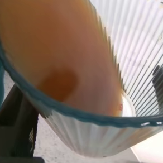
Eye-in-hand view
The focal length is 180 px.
Input: Measured from the camera, is the spot at pixel (37, 145) farther than the spot at pixel (0, 82)? Answer yes or no.
Output: Yes.
Input: distance from camera to the spot at pixel (53, 144)? Round it. Reply in plain English.
Output: Maybe 35 cm.
Input: Compare the spot at pixel (44, 143) with the spot at pixel (121, 159): which one is closer to the camera? Reply in plain English.
Output: The spot at pixel (44, 143), I think.
Input: Estimate the distance that separates the spot at pixel (0, 82) and the spot at pixel (53, 144). Round it. Reply in plain English.
Output: They're about 23 cm apart.
Input: what is distance of the spot at pixel (14, 162) to the camera
Round it. Reply in plain English.
Output: Roughly 6 cm from the viewpoint.
Input: How much distance separates the camera from the spot at pixel (79, 159)? Round it. Reply in plain English.
Output: I'd estimate 43 cm.
